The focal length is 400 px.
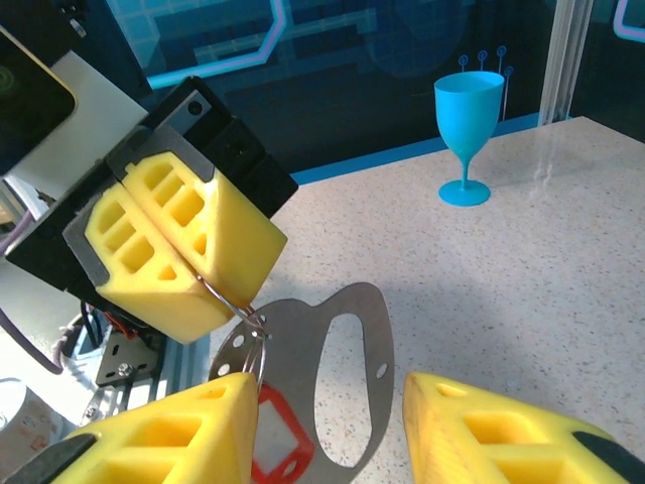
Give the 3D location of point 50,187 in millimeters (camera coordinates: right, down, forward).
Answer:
(-109, -24, 156)

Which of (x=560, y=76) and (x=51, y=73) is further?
(x=560, y=76)

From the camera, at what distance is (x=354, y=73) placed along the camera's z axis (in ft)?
2.250

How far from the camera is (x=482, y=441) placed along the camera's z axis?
0.238 ft

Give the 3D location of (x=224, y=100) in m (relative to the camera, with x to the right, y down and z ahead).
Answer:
(-0.170, -0.248, 0.669)

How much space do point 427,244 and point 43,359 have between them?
438 mm

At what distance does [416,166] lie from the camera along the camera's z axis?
69.0cm

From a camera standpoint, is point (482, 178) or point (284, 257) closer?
point (284, 257)

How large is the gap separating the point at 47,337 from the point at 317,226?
1.284 feet

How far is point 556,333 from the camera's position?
38.5 centimetres

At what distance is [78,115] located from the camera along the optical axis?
0.499 feet

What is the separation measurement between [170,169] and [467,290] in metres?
0.390

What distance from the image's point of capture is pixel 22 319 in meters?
0.546

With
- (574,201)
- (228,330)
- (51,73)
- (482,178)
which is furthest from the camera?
(482,178)

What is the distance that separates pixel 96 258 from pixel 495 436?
116mm

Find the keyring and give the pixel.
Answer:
[259, 324]

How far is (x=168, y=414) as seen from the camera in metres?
0.072

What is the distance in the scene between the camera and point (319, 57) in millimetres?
661
